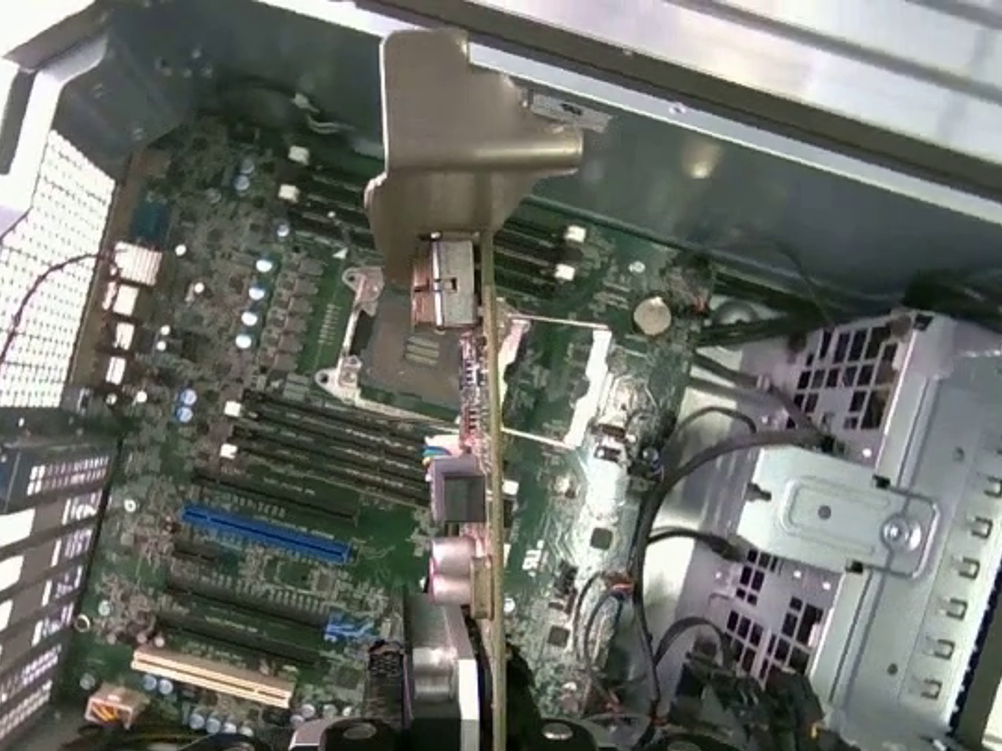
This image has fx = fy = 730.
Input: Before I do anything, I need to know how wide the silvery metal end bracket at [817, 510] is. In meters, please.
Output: 0.048 meters
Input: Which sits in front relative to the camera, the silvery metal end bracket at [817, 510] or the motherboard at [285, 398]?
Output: the silvery metal end bracket
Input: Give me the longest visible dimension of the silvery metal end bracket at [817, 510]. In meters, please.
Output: 0.085 meters
